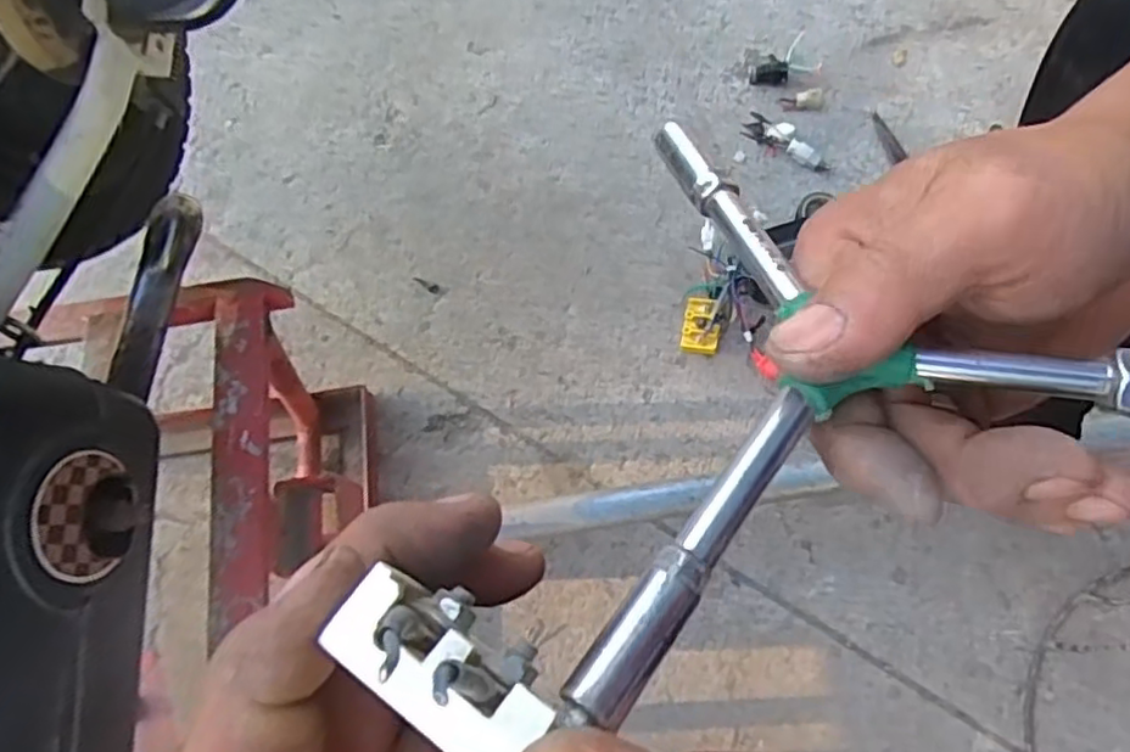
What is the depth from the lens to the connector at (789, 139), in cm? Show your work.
Edges: (743, 124), (826, 167)
True size across the view ≈ 10.5 cm
Apparent size = √((826 - 743)² + (167 - 124)²) = 93 px
Focal length ≈ 760 px
Distance from the camera = focal length · true size / apparent size = 760 · 10.5 / 93 = 85.8 cm
